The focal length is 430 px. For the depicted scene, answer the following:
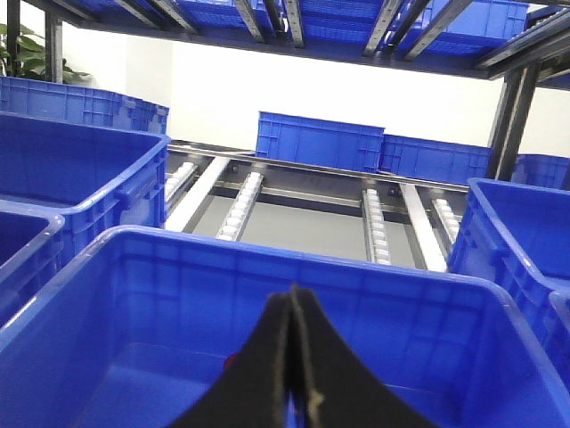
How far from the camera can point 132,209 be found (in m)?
0.63

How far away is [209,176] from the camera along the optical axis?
3.290 feet

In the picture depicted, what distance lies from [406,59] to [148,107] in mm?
1214

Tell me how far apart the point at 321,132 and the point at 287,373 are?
1.32 meters

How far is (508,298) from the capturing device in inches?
17.02

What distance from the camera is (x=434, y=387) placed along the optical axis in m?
0.51

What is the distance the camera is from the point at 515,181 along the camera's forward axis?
174.8 cm

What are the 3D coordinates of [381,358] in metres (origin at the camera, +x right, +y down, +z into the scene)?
(0.106, 0.174, 0.499)

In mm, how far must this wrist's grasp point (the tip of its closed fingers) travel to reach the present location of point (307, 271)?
348

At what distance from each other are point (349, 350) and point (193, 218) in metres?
0.79

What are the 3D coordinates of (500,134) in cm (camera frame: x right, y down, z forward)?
(79.2, -26.2, 163.5)

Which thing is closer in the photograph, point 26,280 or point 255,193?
point 26,280

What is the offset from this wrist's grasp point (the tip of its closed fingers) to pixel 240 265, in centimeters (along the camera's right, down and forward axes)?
(-5.1, 3.3, 35.1)

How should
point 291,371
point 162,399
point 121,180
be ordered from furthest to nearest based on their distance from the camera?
point 121,180
point 162,399
point 291,371

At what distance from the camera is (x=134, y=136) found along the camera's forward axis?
2.487 ft

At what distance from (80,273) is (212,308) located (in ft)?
0.49

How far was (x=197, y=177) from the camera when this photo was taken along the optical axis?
1.09 metres

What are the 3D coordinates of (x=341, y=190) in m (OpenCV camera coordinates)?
(0.135, -0.036, 1.103)

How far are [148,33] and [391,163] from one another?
4.358ft

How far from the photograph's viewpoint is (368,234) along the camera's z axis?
0.89 metres

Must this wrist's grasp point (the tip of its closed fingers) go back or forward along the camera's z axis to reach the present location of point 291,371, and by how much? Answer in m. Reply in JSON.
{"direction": "back", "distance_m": 0.022}

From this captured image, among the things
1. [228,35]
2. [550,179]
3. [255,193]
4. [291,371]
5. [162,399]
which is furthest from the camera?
[228,35]

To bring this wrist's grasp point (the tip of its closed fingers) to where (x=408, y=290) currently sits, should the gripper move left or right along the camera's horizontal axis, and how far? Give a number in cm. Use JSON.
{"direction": "right", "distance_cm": 12.6}

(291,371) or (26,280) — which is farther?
(26,280)

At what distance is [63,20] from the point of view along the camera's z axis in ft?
6.51

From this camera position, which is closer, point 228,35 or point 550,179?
point 550,179

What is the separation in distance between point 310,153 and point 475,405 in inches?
40.38
